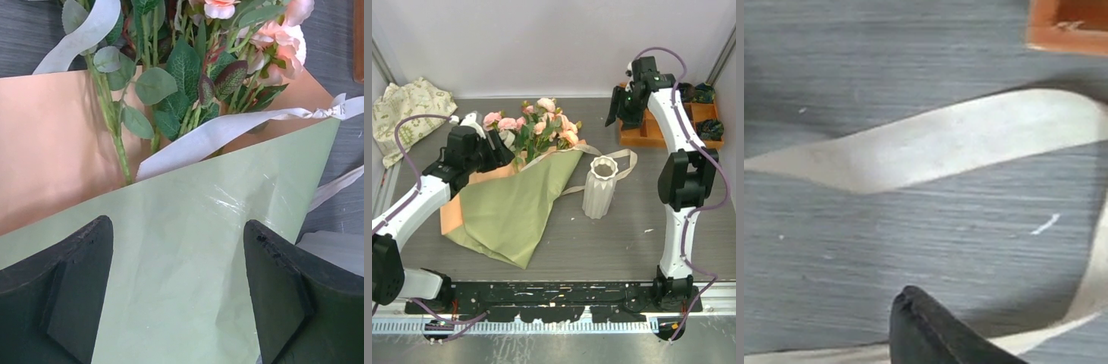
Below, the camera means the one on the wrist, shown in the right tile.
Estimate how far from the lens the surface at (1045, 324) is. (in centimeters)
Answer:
30.0 cm or so.
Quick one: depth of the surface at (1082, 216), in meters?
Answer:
Looks like 0.280 m.
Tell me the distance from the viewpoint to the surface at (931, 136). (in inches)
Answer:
It's about 10.8 in away.
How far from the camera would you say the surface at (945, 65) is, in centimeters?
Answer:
The surface at (945, 65) sits about 26.6 cm away.
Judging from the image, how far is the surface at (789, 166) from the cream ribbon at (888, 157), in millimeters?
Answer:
Around 41 mm, point to point.
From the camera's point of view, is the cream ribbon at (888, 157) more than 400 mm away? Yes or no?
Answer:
No
